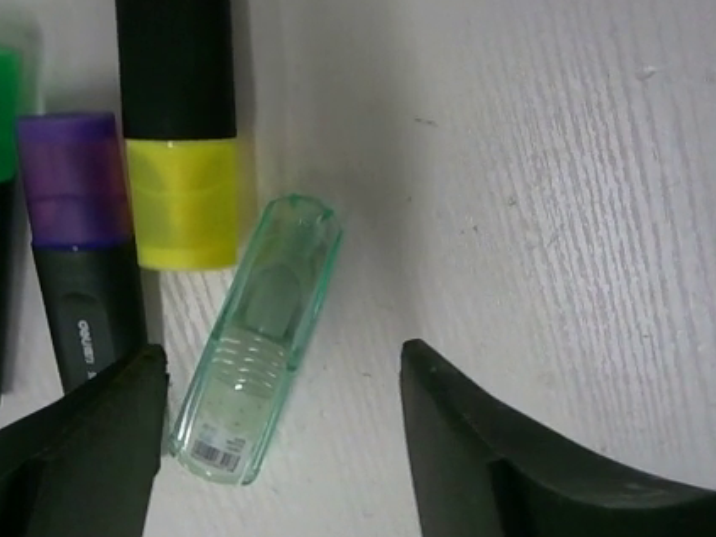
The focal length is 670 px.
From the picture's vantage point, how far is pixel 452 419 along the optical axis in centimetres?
9.8

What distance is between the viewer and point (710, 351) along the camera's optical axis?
0.577 feet

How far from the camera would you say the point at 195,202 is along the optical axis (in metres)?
0.16

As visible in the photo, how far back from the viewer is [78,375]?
0.573ft

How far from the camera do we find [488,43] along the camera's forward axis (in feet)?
0.51

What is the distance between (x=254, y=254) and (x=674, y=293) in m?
0.10

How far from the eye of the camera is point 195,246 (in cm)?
16.1

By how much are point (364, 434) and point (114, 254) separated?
0.278ft

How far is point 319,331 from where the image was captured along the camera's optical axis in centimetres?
18.0

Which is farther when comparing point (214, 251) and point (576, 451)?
point (214, 251)

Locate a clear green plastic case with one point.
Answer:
[258,337]

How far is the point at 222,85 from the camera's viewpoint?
0.15m

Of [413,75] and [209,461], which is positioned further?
[209,461]

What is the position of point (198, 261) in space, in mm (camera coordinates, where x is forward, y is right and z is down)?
(162, -39, -2)

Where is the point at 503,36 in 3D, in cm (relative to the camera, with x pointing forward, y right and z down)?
(15.4, 3.3, -5.2)

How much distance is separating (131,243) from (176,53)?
0.05 metres

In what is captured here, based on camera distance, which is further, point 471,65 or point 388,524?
point 388,524

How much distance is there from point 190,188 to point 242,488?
0.10 m
